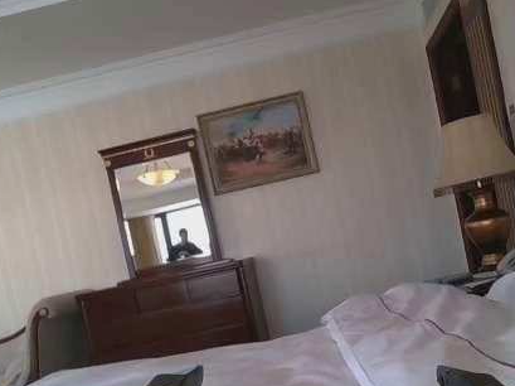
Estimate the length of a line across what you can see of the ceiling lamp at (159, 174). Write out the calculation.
Real size ~ 26.3 cm
Opposite edges: (142, 174), (178, 174)
Size in the image = 178 - 142 = 36 px
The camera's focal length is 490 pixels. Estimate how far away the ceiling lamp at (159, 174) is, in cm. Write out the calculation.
Depth = focal length * real size / size in the image = 490 * 26.3 / 36 = 358.0 cm
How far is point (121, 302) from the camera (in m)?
3.257
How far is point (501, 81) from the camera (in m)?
2.365
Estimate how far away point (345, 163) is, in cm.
360.5
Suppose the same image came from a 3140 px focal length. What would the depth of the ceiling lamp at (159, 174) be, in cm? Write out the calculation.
Depth = focal length * real size / size in the image = 3140 * 26.3 / 36 = 2293.9 cm
